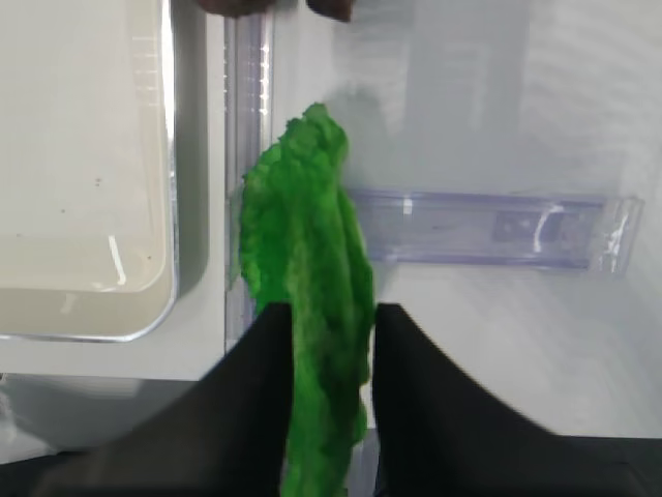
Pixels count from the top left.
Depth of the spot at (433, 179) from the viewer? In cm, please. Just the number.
22.1
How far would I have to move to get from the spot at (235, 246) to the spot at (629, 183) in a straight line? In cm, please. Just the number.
17.7
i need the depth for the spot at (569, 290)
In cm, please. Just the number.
24.3
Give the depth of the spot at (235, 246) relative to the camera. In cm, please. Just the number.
22.8
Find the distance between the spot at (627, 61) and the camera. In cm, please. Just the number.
20.7
